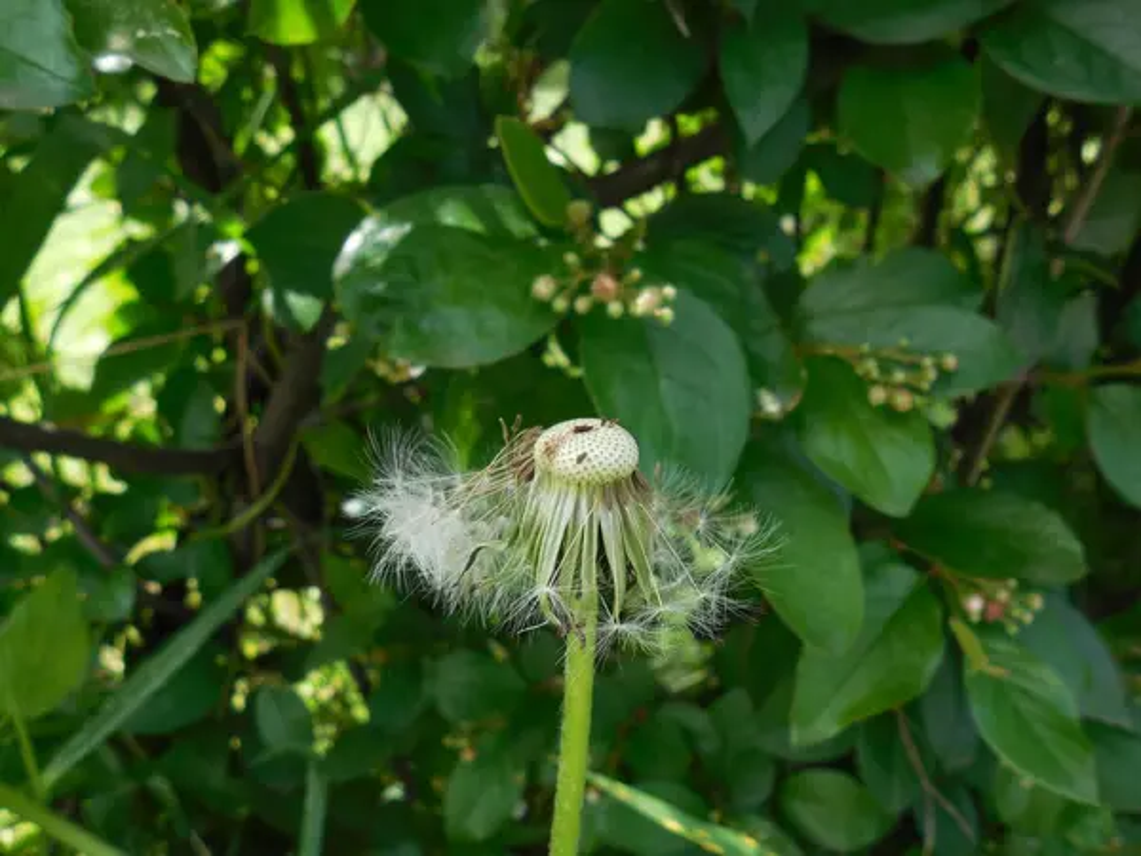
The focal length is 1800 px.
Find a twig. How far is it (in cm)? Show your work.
Position in the image: (1056, 271)
Opposite edges: (968, 484), (1124, 107)
Span in pixels = √((1124 − 968)² + (484 − 107)²) = 408 px
True span ≈ 7.7 cm
Distance = focal length × true span ÷ span in pixels = 1800 × 7.7 ÷ 408 = 34.0 cm
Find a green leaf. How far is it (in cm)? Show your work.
Position in the image: (156, 672)
Opposite edges: (44, 780), (282, 552)
Span in pixels = √((282 − 44)² + (780 − 552)²) = 330 px
True span ≈ 4.8 cm
Distance = focal length × true span ÷ span in pixels = 1800 × 4.8 ÷ 330 = 26.2 cm
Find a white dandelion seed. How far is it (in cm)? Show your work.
Position in the image: (561, 533)
Opposite edges: (356, 499), (771, 552)
Span in pixels = √((771 − 356)² + (552 − 499)²) = 418 px
True span ≈ 4.9 cm
Distance = focal length × true span ÷ span in pixels = 1800 × 4.9 ÷ 418 = 21.1 cm
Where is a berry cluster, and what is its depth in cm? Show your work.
Position in the image: (601, 276)
Opposite edges: (563, 255), (672, 314)
Span in pixels = √((672 − 563)² + (314 − 255)²) = 124 px
True span ≈ 1.7 cm
Distance = focal length × true span ÷ span in pixels = 1800 × 1.7 ÷ 124 = 24.7 cm
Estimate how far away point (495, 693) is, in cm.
31.2
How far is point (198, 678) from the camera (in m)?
0.334
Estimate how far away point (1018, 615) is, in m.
0.305
